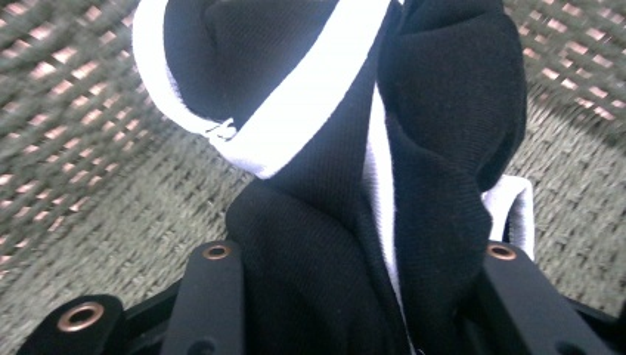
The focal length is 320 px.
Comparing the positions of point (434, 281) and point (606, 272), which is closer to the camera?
point (434, 281)

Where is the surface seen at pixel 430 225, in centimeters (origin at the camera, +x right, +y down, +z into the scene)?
(2.5, 1.0, 6.8)

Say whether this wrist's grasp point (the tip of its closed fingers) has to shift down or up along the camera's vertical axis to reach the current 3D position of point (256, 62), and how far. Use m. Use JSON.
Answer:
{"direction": "up", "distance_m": 0.033}

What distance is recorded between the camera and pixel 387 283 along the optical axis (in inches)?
2.72

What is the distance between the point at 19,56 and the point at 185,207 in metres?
0.091

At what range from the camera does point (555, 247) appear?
6.48 inches

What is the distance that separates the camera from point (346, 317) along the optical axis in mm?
64

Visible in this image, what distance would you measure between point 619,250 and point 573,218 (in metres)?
0.025

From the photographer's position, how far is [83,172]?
0.518 feet

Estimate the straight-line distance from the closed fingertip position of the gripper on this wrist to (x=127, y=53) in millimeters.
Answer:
112

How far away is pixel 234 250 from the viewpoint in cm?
7.3

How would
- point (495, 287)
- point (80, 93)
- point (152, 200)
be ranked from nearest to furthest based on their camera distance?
point (495, 287) < point (80, 93) < point (152, 200)

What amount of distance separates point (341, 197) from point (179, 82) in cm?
4.6

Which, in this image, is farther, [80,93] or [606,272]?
[606,272]

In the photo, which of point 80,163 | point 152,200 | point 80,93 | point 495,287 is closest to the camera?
point 495,287

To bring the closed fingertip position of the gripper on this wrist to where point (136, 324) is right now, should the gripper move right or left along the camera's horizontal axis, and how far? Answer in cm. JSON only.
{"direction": "left", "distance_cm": 4.4}

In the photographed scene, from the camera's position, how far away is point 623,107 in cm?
17.8

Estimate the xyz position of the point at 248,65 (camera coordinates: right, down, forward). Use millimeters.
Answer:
(-14, -24, 69)

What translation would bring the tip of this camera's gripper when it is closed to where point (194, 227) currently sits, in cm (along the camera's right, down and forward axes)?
(-7.1, 1.7, 5.6)

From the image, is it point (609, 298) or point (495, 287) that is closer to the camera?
point (495, 287)

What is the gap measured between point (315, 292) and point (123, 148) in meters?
0.149

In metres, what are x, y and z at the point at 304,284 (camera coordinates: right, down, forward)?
(-0.001, 0.021, 0.065)

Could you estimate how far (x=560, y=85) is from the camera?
0.191 metres

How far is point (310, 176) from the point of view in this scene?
0.068m

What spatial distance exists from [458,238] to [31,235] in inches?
7.59

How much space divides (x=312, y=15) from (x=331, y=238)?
48 mm

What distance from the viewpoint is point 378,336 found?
0.066 meters
